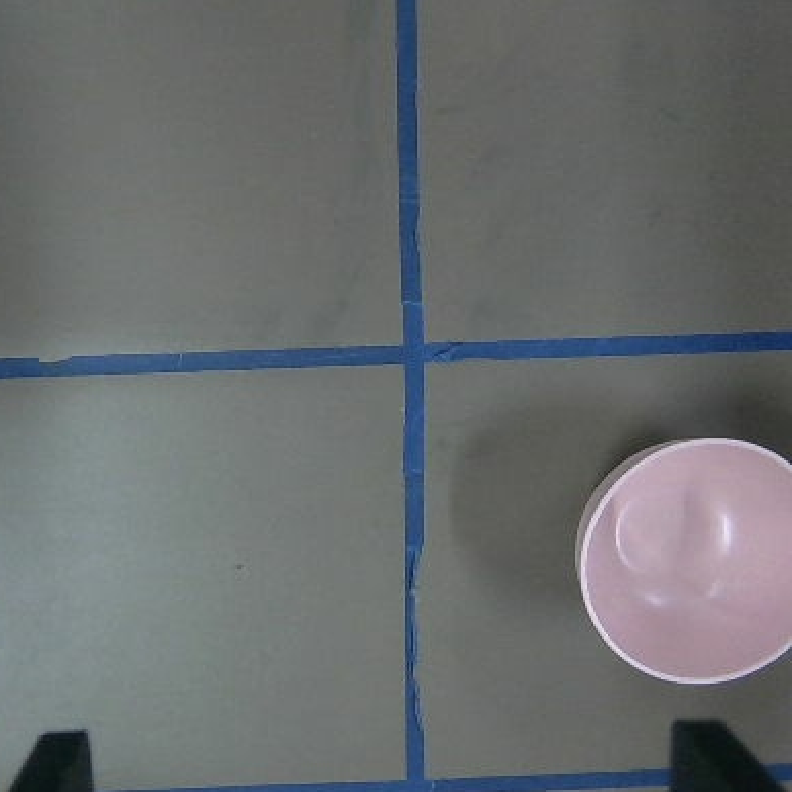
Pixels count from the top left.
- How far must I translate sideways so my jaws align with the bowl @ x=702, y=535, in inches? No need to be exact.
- 8 inches to the right, approximately.
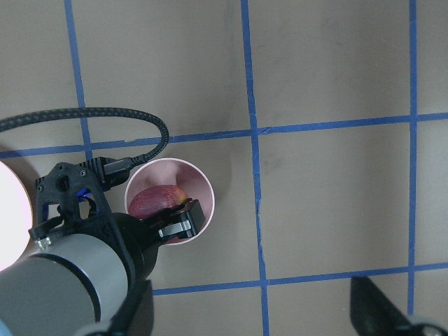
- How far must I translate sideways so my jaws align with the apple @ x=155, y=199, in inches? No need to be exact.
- 4 inches to the left, approximately.
